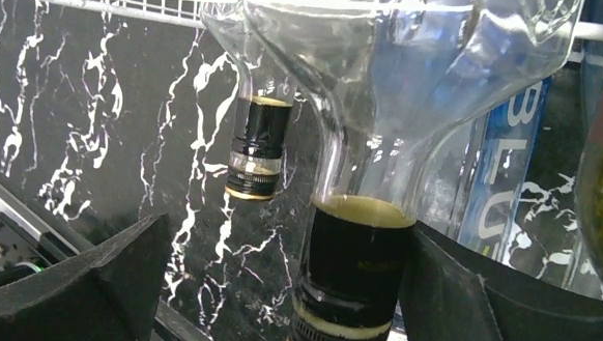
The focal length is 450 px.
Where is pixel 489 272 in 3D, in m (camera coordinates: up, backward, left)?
(-0.021, -0.092, -0.038)

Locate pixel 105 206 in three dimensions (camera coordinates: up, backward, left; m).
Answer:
(-0.031, -0.381, 0.170)

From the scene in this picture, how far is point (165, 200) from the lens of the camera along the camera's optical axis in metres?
0.35

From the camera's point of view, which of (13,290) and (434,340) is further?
(434,340)

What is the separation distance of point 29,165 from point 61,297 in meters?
0.41

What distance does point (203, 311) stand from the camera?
349 millimetres

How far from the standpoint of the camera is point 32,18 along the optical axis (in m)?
0.39

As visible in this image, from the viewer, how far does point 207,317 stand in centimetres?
34.7

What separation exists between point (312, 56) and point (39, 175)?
0.40 meters

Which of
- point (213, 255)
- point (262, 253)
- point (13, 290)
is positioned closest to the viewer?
point (13, 290)

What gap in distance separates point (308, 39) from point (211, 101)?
218 millimetres

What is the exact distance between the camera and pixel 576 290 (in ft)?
0.76

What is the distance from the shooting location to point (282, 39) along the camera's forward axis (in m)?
0.11

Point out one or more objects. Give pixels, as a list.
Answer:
- clear wine bottle (351, 294)

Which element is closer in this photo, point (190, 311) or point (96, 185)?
point (190, 311)

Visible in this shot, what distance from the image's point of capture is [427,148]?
0.378 ft

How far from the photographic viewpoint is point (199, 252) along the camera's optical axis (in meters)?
0.34
